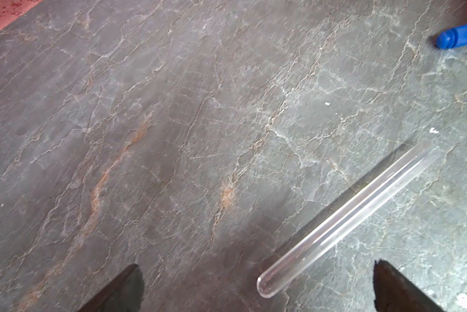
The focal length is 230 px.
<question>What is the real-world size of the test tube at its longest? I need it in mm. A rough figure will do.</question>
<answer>160 mm</answer>
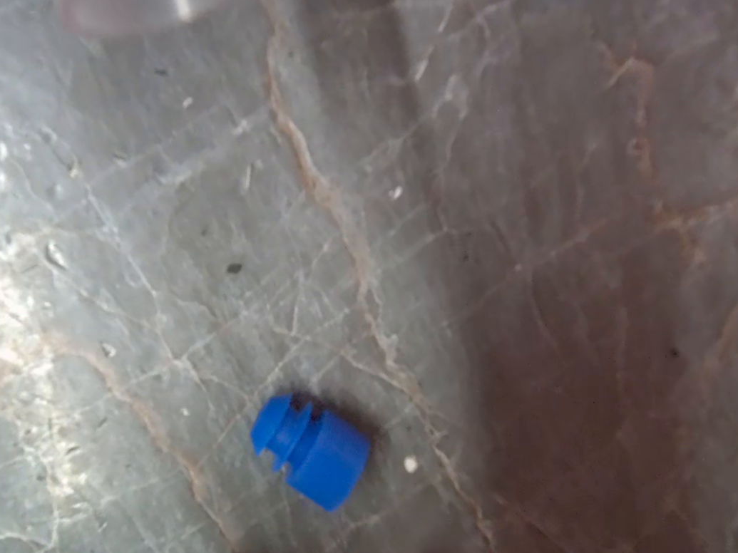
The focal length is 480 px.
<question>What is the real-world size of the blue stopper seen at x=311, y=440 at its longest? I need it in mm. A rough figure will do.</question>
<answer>22 mm</answer>
